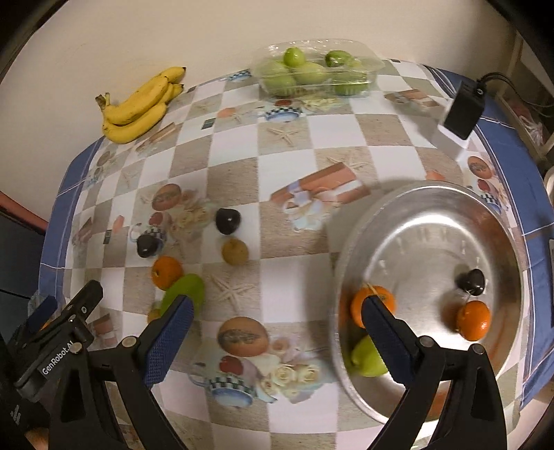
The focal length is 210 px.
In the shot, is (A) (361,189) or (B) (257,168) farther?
(B) (257,168)

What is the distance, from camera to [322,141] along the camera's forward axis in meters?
0.232

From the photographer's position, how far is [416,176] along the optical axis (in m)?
0.197

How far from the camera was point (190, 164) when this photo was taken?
26.2 cm

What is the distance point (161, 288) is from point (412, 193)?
26.4 centimetres

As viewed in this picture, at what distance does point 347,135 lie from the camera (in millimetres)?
229

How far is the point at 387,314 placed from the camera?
0.275 ft

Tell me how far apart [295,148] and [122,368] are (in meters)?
0.251

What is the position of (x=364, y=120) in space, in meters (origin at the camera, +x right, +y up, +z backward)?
(0.117, 0.156, -0.232)

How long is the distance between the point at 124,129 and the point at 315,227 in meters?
0.419

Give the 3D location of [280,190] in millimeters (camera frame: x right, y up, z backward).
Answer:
(5, 51, -222)

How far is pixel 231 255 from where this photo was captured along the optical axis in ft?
0.624

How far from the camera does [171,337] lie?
79 millimetres

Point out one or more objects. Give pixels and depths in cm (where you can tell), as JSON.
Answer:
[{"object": "brown round fruit", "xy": [234, 251], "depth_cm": 19.0}, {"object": "black adapter", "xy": [463, 112]}, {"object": "orange", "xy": [167, 272], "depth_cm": 19.3}, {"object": "green mango", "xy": [365, 358], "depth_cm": 12.9}, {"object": "bench", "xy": [288, 162], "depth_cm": 23.0}, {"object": "metal bowl", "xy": [432, 222], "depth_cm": 17.6}]

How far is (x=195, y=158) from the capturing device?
0.263 meters

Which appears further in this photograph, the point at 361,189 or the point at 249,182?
the point at 249,182

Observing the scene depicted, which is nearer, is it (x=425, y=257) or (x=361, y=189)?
(x=425, y=257)

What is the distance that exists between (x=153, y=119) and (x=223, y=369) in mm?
423
